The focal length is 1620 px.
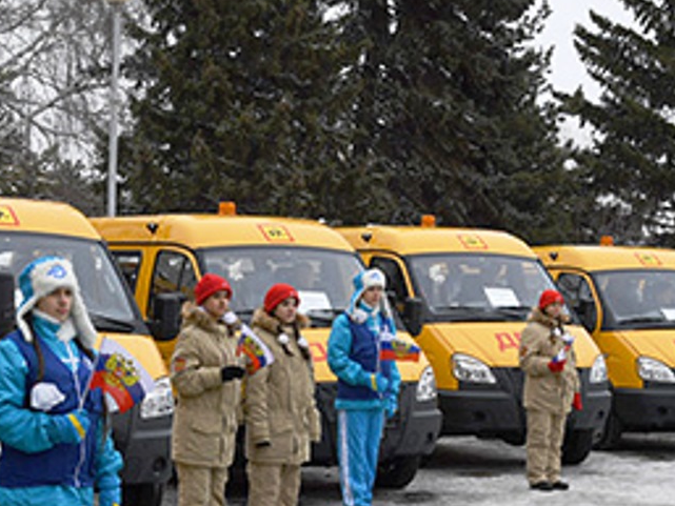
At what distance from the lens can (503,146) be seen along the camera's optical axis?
34.5 metres

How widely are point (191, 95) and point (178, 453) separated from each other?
70.1 ft

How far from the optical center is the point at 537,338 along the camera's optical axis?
13.4 m

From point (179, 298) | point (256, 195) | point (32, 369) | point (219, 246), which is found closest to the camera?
point (32, 369)

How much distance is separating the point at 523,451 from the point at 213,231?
6.11 m

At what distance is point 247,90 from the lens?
30595 millimetres

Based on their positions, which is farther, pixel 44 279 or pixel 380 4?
pixel 380 4

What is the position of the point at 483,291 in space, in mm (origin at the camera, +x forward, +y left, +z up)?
(15732, -1406, -379)

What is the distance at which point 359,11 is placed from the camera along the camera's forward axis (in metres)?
33.5

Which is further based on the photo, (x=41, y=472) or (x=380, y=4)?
(x=380, y=4)

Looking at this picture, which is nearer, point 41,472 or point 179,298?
point 41,472

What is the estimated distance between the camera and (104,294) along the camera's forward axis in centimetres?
1137

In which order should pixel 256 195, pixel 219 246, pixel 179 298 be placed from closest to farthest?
pixel 179 298 → pixel 219 246 → pixel 256 195

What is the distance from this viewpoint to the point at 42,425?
19.9 ft

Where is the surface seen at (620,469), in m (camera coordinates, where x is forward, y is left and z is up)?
(15.56, -2.70, -2.07)

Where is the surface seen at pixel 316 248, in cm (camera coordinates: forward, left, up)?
(1366, 18, 3)

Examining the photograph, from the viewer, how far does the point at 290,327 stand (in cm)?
1001

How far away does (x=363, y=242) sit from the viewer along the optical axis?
1612cm

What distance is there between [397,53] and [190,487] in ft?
80.3

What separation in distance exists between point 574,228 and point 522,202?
10.00 metres

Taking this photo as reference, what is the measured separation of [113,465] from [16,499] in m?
0.48

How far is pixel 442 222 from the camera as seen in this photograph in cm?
3399

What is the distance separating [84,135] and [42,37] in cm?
199
